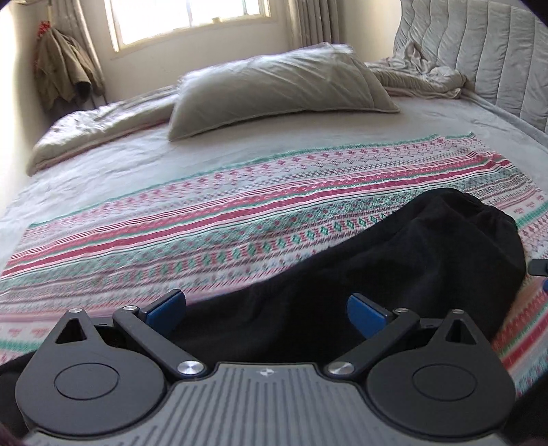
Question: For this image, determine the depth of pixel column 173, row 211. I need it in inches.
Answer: Around 15.5 inches.

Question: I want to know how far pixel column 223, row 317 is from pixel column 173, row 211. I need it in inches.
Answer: Estimated: 8.9 inches.

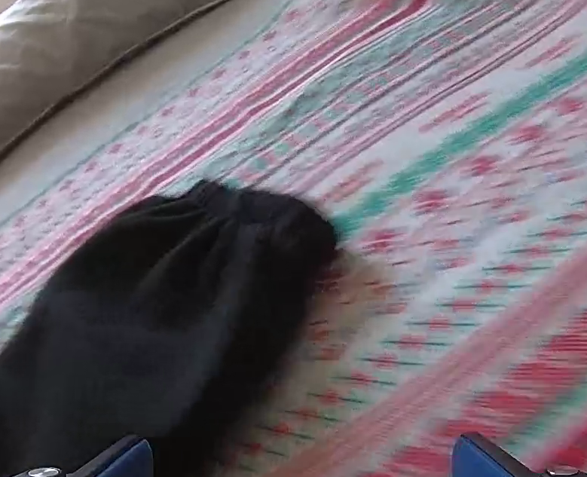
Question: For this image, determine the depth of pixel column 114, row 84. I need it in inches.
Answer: Around 24.1 inches.

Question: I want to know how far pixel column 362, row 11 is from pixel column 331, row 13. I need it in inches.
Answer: Estimated: 1.4 inches.

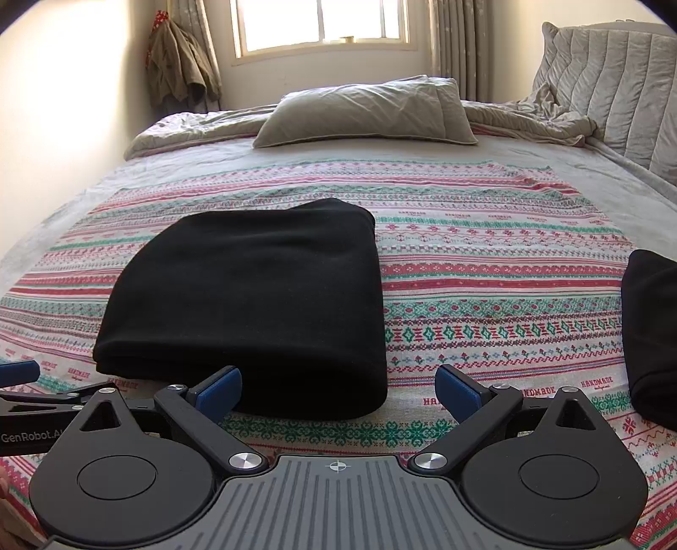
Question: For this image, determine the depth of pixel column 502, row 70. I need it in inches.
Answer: Around 67.5 inches.

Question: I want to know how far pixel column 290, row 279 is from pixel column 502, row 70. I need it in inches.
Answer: Estimated: 100.9 inches.

